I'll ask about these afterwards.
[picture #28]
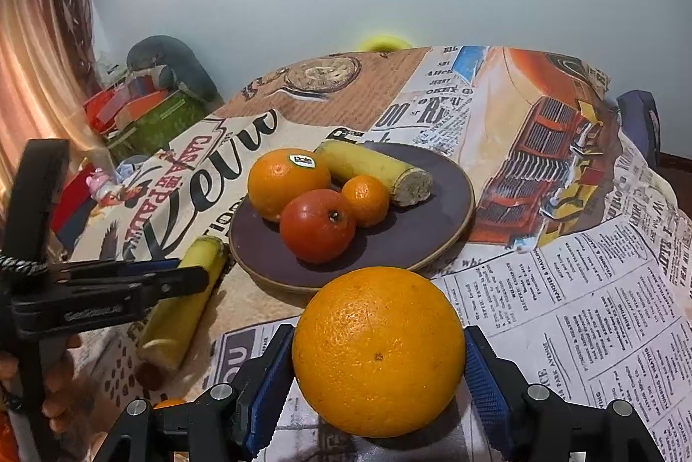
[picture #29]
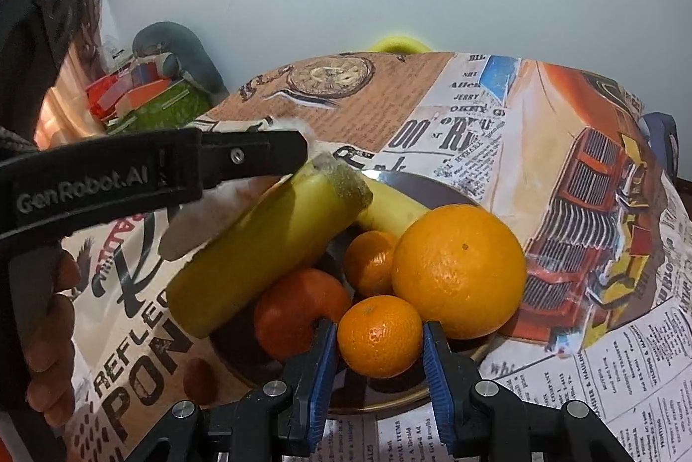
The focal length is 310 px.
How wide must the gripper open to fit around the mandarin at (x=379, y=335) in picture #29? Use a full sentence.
Width-wise, the mandarin at (x=379, y=335) in picture #29 comes in at 3.1 centimeters.

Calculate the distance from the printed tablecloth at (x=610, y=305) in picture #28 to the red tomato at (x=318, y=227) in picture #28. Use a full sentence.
Measured point to point, the printed tablecloth at (x=610, y=305) in picture #28 and the red tomato at (x=318, y=227) in picture #28 are 18.5 centimeters apart.

